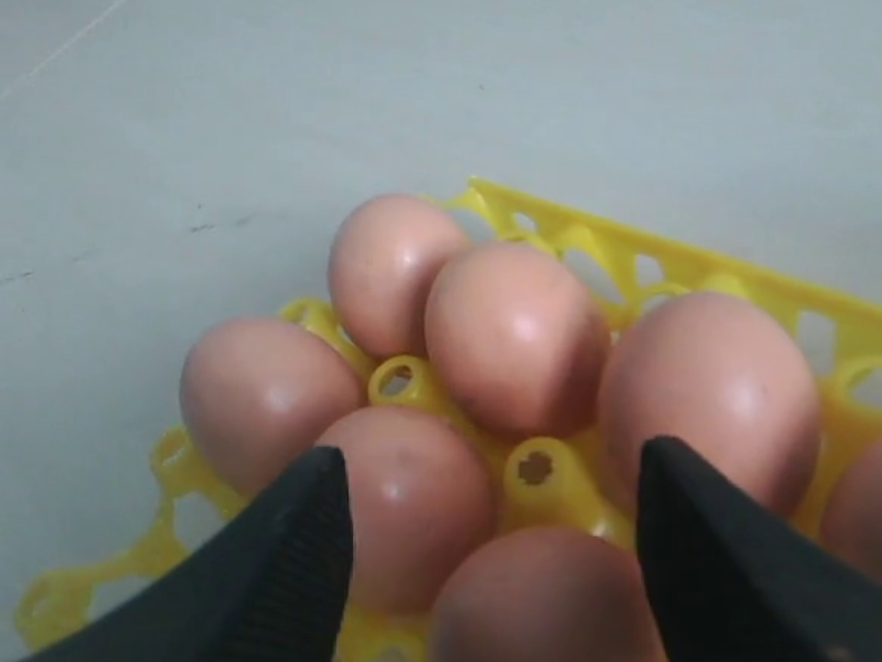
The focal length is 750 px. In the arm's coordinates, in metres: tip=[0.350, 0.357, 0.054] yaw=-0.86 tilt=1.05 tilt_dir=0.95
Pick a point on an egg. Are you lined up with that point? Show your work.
Egg: at (538, 608)
Going straight down, the gripper lands at: (515, 521)
Gap right in the picture ≈ 0.005 m
Gap up in the picture ≈ -0.015 m
Picture right, in the arm's axes = (cos(yaw), sin(yaw)) = (cos(-0.86), sin(-0.86)) = (0.652, -0.758)
Picture up, in the arm's axes = (-sin(yaw), cos(yaw)) = (0.758, 0.652)
Move = gap right * picture right + gap up * picture up = 0.005 * (0.652, -0.758) + (-0.015) * (0.758, 0.652) = (-0.008, -0.014) m
Target = tip + move = (0.350, 0.357) + (-0.008, -0.014) = (0.342, 0.343) m
Length of the move = sqrt((-0.008)^2 + (-0.014)^2) = 0.016 m
Lined up (within 0.02 m)? 0.016 < 0.02, so yes
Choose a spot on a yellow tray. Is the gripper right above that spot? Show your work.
Yellow tray: at (682, 265)
Going straight down, the gripper lands at: (515, 521)
Gap right in the picture ≈ 0.035 m
Gap up in the picture ≈ 0.077 m
Picture right, in the arm's axes = (cos(yaw), sin(yaw)) = (cos(-0.86), sin(-0.86)) = (0.652, -0.758)
Picture up, in the arm's axes = (-sin(yaw), cos(yaw)) = (0.758, 0.652)
Move = gap right * picture right + gap up * picture up = 0.035 * (0.652, -0.758) + 0.077 * (0.758, 0.652) = (0.081, 0.024) m
Target = tip + move = (0.350, 0.357) + (0.081, 0.024) = (0.431, 0.381) m
Length of the move = sqrt(0.081^2 + 0.024^2) = 0.084 m
Lined up (within 0.02 m)? 0.084 >= 0.02, so no
